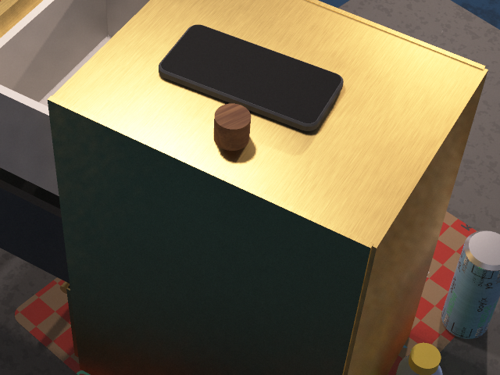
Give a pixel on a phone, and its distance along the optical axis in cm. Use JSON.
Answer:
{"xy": [251, 76], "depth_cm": 86.5}

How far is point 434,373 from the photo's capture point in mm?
1061

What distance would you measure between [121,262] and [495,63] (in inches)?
29.79

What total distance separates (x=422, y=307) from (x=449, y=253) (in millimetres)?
89

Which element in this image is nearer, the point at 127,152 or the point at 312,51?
the point at 127,152

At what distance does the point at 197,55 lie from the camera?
879 mm

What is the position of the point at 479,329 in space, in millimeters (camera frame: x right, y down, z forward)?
(252, 156, 1179)

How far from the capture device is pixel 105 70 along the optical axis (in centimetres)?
87.3

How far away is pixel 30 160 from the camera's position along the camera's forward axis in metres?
0.938

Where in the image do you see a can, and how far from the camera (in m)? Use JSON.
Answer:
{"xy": [474, 287], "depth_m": 1.123}

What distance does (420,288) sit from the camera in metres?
1.109

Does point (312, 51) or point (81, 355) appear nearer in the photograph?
point (312, 51)

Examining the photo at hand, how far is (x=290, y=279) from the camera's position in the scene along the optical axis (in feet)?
2.757

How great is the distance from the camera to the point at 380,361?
1053 mm

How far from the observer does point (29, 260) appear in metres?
1.061

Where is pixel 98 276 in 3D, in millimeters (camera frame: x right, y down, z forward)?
(-140, 83, 992)

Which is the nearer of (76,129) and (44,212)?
(76,129)

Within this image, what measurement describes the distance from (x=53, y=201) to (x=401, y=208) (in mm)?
451

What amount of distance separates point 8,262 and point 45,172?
32.6 cm
